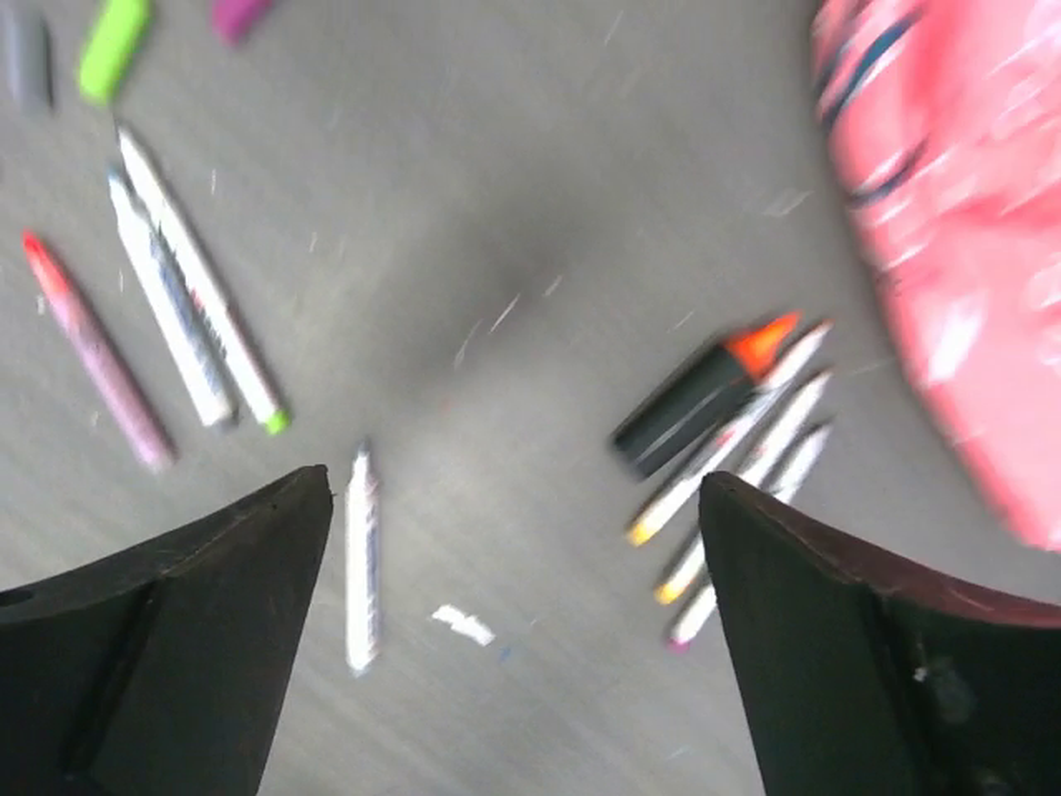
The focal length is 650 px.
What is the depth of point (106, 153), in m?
0.255
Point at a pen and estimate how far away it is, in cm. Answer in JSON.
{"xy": [150, 256], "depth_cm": 25.8}
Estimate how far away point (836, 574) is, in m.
0.086
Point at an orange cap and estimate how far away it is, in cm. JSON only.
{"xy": [753, 349], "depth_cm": 29.3}
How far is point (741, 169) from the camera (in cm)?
28.7
